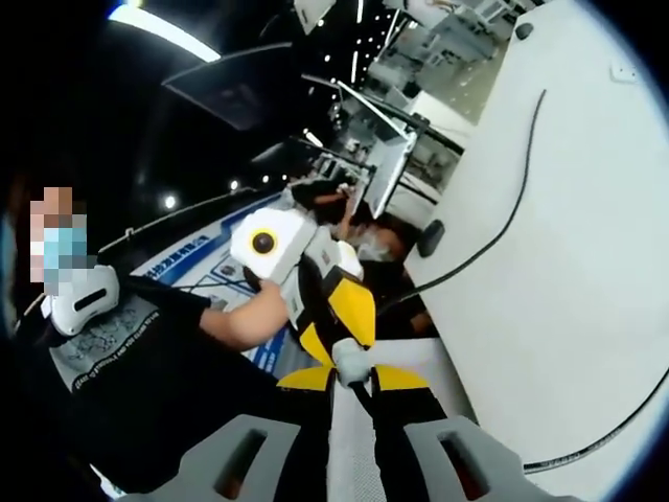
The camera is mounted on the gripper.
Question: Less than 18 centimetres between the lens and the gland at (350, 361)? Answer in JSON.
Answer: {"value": true}

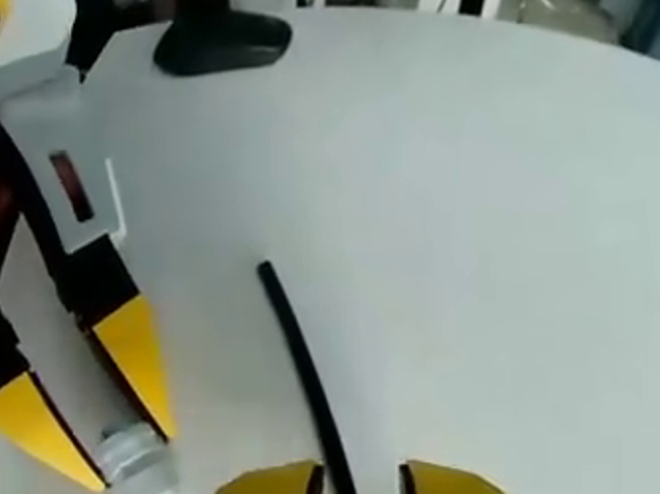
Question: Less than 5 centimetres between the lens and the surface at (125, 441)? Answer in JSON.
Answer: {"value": false}

